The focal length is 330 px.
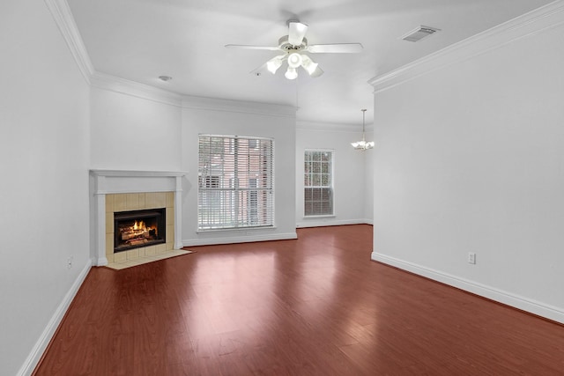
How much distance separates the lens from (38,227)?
2.42 meters

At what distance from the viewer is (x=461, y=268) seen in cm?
395

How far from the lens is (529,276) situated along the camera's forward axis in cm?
327

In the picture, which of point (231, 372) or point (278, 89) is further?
point (278, 89)

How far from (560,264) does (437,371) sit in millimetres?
1775

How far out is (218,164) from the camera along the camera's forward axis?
6.77 m

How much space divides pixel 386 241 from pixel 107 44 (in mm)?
4596

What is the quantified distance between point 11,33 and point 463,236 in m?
4.45

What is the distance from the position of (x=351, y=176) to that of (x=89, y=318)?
7.88 m

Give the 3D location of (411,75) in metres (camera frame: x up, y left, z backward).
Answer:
(1.56, -1.78, -4.62)

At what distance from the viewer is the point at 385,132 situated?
516cm

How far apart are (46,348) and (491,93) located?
474 cm

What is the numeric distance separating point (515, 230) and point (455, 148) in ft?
3.74

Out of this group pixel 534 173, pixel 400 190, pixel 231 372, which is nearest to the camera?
pixel 231 372

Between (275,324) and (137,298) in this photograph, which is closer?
(275,324)

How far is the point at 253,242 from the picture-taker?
6895 millimetres

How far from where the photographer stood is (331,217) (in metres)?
9.60

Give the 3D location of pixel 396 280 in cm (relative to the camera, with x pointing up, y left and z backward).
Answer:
(-119, -147, -432)

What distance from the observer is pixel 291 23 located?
300 cm

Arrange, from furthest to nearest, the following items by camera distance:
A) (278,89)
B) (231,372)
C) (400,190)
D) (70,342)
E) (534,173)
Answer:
(278,89) > (400,190) > (534,173) > (70,342) > (231,372)

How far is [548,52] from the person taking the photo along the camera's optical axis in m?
3.11

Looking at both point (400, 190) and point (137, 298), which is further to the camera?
point (400, 190)

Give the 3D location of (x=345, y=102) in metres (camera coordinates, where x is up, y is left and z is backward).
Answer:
(1.76, -1.30, -6.89)
